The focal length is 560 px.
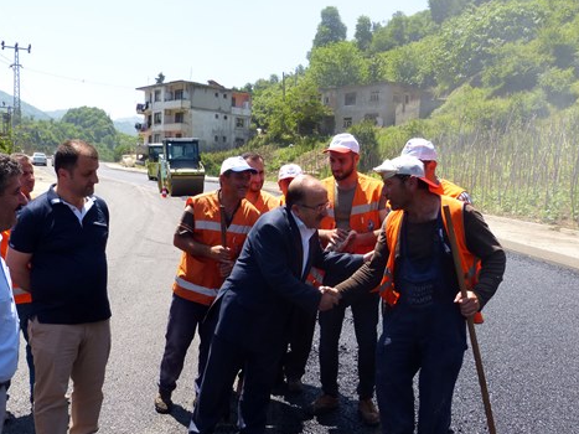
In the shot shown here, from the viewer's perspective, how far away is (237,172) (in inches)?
146

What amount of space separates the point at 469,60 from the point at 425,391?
236 ft

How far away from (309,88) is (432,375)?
53.1 meters

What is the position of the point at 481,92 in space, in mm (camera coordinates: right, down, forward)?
(18840, -12236, 55816)

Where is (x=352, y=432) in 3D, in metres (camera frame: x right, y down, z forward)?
(0.41, 1.40, 3.66)

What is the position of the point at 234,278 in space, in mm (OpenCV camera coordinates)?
(-309, 347, 3159)

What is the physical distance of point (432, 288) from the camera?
306cm

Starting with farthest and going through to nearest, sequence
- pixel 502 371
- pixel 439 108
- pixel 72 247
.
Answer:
pixel 439 108 > pixel 502 371 > pixel 72 247

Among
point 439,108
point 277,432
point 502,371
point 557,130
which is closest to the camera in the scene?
point 277,432

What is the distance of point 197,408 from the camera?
3151 mm

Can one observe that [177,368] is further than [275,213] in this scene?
Yes

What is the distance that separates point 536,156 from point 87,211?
48.6ft

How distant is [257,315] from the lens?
310 centimetres

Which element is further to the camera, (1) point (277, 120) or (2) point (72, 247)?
(1) point (277, 120)

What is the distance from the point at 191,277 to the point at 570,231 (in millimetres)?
11437

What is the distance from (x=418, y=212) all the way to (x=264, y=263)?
88 centimetres

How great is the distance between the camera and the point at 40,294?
2909 mm

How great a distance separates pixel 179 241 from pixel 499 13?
7616 centimetres

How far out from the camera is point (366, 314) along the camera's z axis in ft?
12.6

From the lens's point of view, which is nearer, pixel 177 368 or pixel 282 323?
pixel 282 323

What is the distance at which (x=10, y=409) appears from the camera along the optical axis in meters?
3.74

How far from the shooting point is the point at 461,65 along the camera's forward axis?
6893 cm

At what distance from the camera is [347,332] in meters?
5.75
